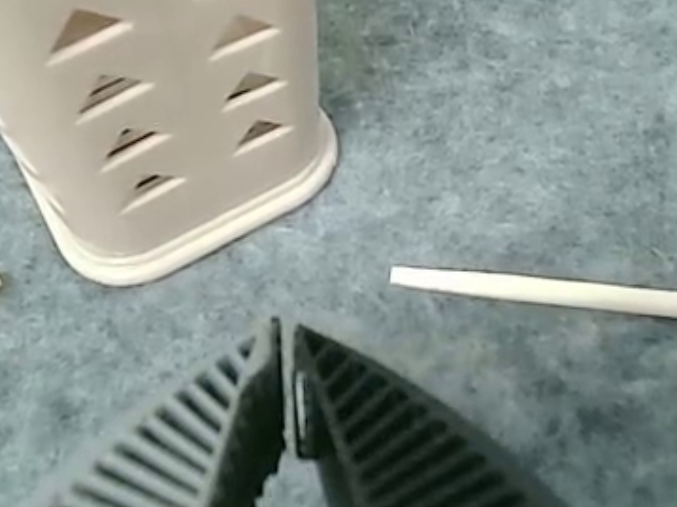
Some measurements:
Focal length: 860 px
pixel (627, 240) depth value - 189 mm
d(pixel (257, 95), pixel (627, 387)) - 94 mm
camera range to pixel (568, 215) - 191 mm
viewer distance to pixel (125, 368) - 180 mm
